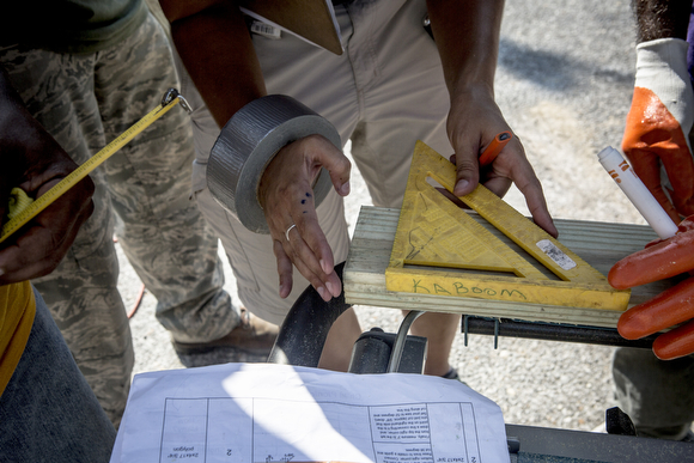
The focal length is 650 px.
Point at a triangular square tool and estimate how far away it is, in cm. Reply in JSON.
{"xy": [484, 254], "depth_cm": 52.3}
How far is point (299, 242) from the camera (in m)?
0.560
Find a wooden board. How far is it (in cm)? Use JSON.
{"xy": [571, 236], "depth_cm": 57.1}
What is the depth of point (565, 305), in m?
0.507
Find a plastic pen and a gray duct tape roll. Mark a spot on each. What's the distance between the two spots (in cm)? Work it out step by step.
Plastic pen: at (637, 193), depth ≈ 53.0 cm
Gray duct tape roll: at (259, 152), depth ≈ 57.8 cm
Offset across the image ≈ 31.6 cm
Depth offset = 57.8 - 53.0 = 4.8 cm
Distance = √(offset across the image² + depth offset²) = √(31.6² + 4.8²) = 32.0 cm
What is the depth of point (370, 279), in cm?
52.3
